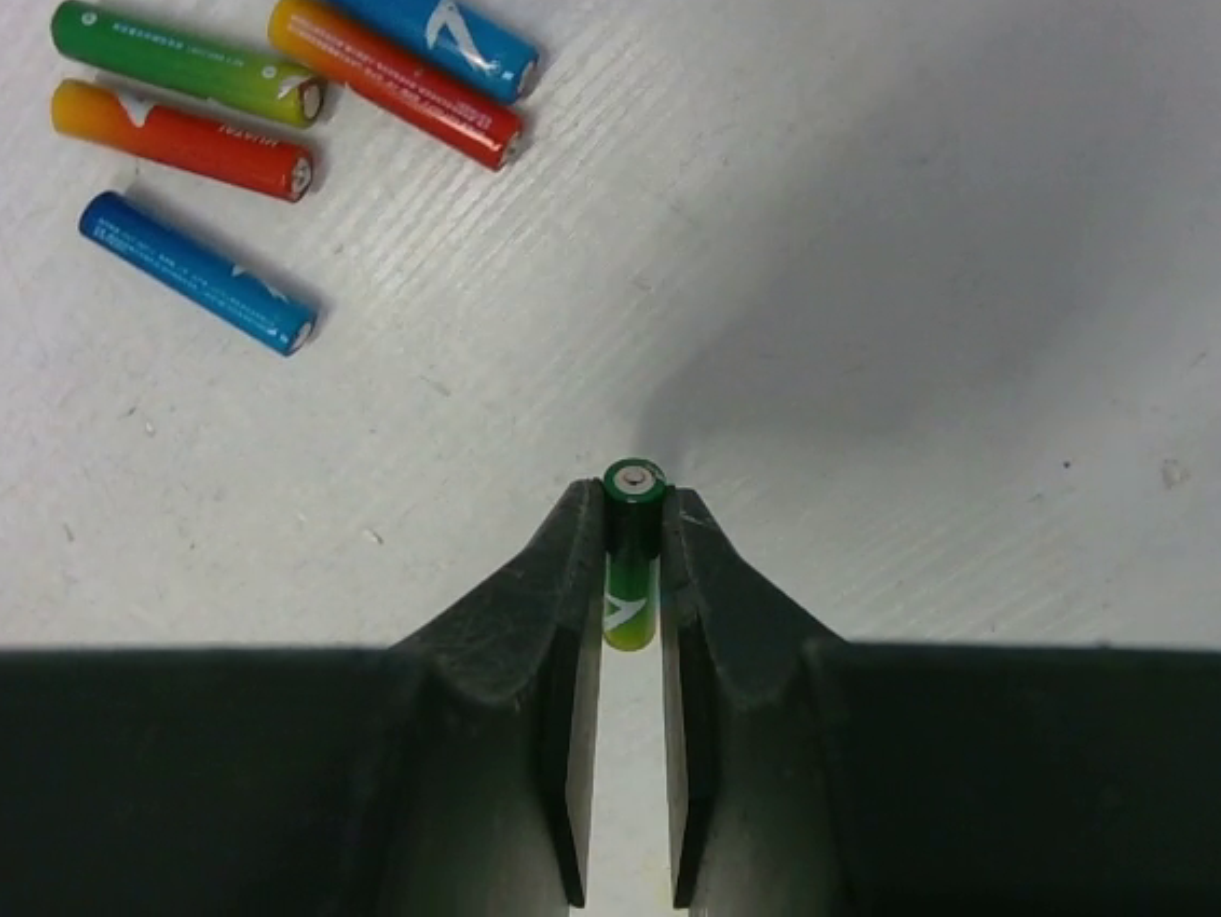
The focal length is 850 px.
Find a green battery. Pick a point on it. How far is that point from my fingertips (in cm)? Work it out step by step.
Where the fingertips would meet: at (632, 503), depth ~ 14.9 cm
Green battery: at (257, 85), depth ~ 14.0 cm
Ahead = object depth - fingertip depth = 14.0 - 14.9 = -0.9 cm
Right of the fingertips ~ -6.2 cm
Down from the fingertips ~ -7.0 cm
Total distance = sqrt(ahead**2 + right**2 + down**2) = sqrt((-0.9)**2 + (-6.2)**2 + (-7.0)**2) = 9.4 cm
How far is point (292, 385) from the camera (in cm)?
17.0
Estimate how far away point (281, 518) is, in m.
0.182
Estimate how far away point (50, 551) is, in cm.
19.1
